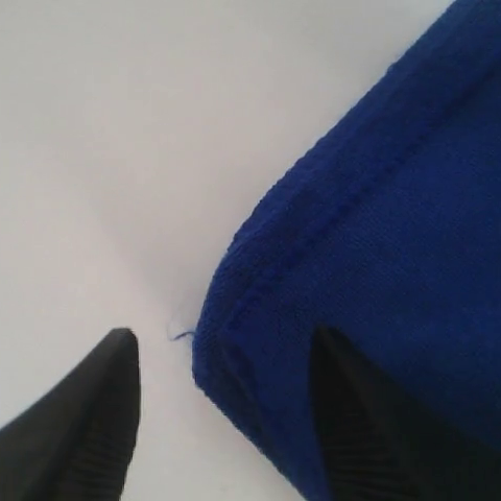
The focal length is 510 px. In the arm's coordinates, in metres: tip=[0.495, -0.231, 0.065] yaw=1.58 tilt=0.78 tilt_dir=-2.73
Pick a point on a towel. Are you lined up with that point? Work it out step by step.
Towel: at (426, 208)
Going straight down, the gripper lands at: (274, 376)
Offset right in the image ~ 0.050 m
Offset up in the image ~ 0.050 m
Image right, in the arm's axes = (cos(yaw), sin(yaw)) = (cos(1.58), sin(1.58)) = (-0.009, 1.000)
Image up, in the arm's axes = (-sin(yaw), cos(yaw)) = (-1.000, -0.009)
Move = offset right * image right + offset up * image up = 0.050 * (-0.009, 1.000) + 0.050 * (-1.000, -0.009) = (-0.050, 0.050) m
Target = tip + move = (0.495, -0.231) + (-0.050, 0.050) = (0.445, -0.181) m
Distance to move = sqrt((-0.050)**2 + 0.050**2) = 0.071 m
Lined up (within 0.02 m)? 0.071 >= 0.02, so no
